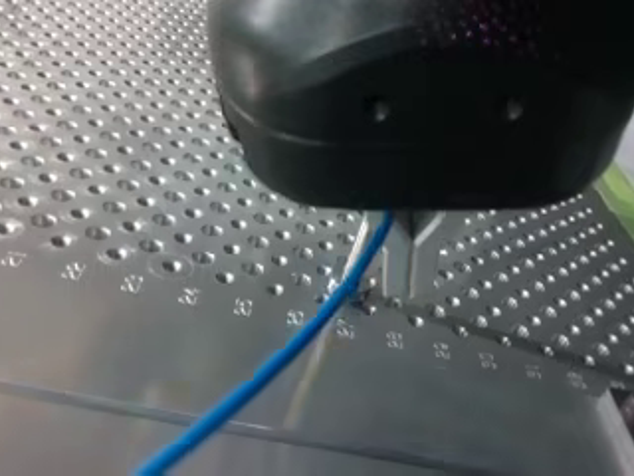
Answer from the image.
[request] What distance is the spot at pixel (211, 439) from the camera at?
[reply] The spot at pixel (211, 439) sits about 0.175m away.
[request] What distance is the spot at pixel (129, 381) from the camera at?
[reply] The spot at pixel (129, 381) sits about 0.185m away.
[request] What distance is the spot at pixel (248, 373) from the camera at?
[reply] The spot at pixel (248, 373) sits about 0.200m away.
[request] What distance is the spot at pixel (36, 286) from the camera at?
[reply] The spot at pixel (36, 286) sits about 0.209m away.
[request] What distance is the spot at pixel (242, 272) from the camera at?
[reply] The spot at pixel (242, 272) sits about 0.243m away.
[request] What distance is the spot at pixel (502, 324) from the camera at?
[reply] The spot at pixel (502, 324) sits about 0.261m away.
